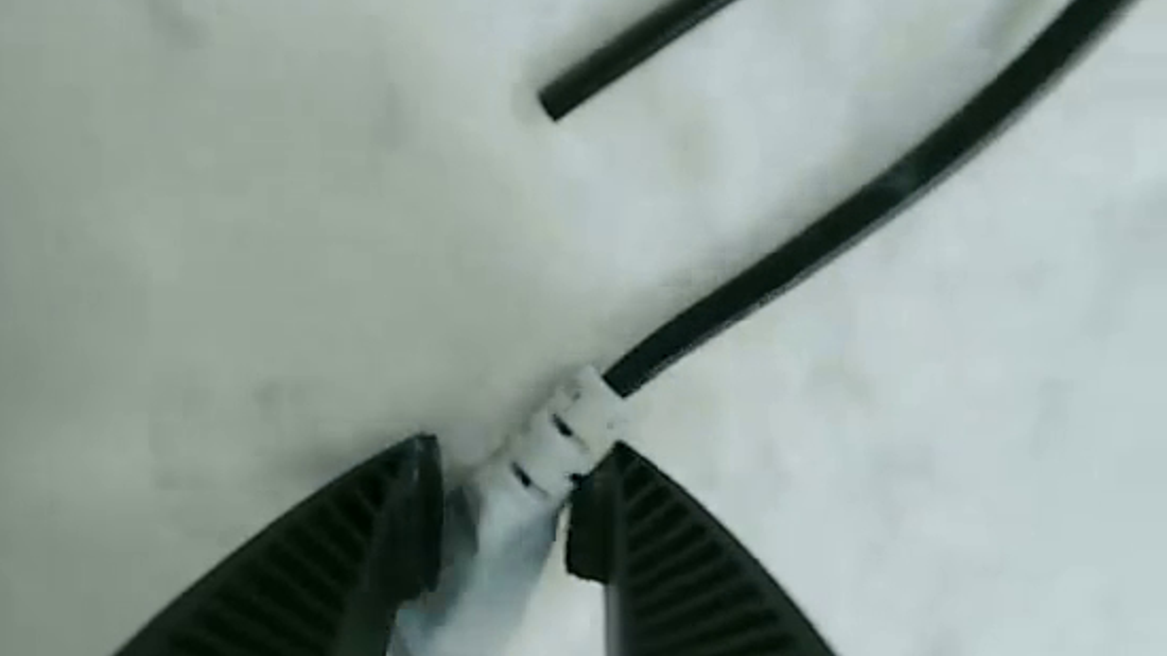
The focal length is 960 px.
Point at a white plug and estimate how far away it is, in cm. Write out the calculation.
Pixel: (453, 635)
Endpoints: (443, 546), (534, 587)
Size in the image = √((534 − 443)² + (587 − 546)²) = 100 px
Physical size ≈ 1.4 cm
Distance = focal length × physical size / size in the image = 960 × 1.4 / 100 = 13.4 cm
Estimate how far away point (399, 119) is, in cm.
11.8
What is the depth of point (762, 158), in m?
0.122
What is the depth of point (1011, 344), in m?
0.133
